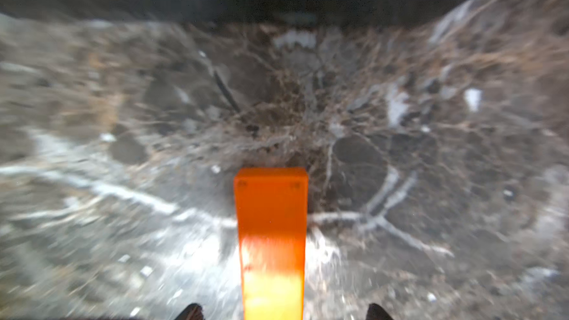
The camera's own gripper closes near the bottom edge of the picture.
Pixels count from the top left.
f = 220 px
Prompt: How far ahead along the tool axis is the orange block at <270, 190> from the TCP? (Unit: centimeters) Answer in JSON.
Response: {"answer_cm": 1.3}

